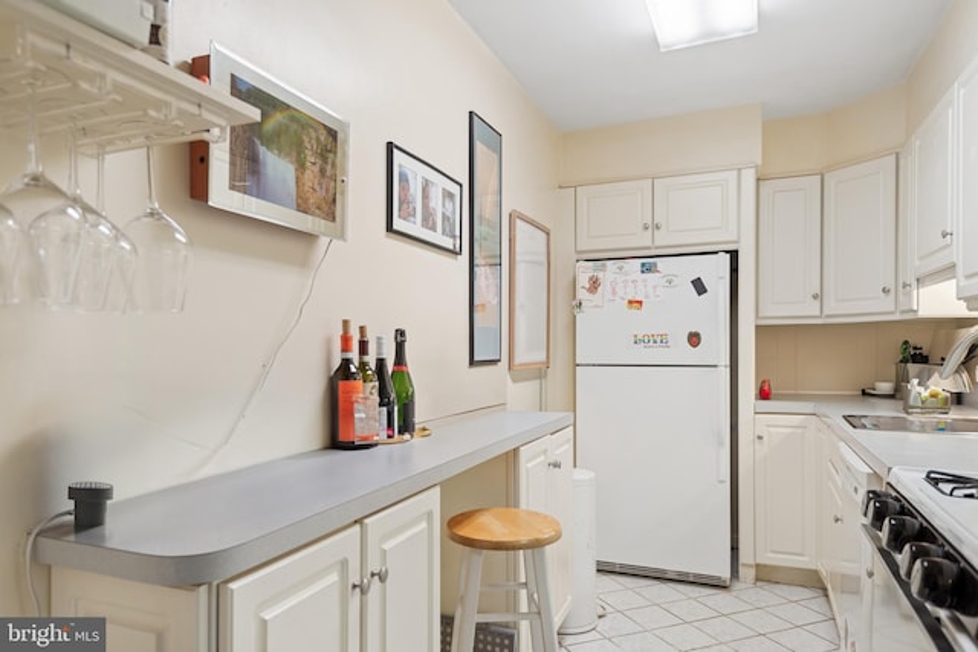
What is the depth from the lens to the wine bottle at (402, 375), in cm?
201.2
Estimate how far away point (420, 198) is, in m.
2.215
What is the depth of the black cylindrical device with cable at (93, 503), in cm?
96.5
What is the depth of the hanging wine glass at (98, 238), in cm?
91.5
